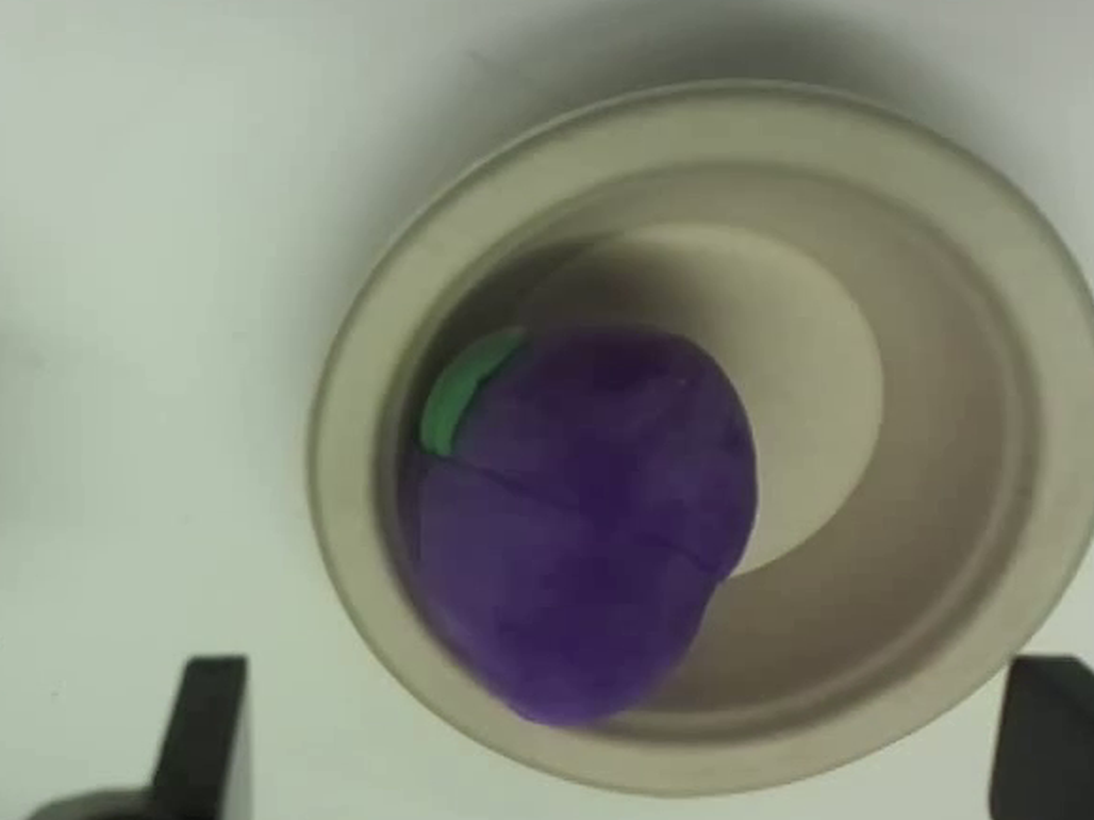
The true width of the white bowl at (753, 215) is 15.8 centimetres.
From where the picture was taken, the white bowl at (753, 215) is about 28.0 centimetres away.
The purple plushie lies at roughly 25.2 centimetres from the camera.
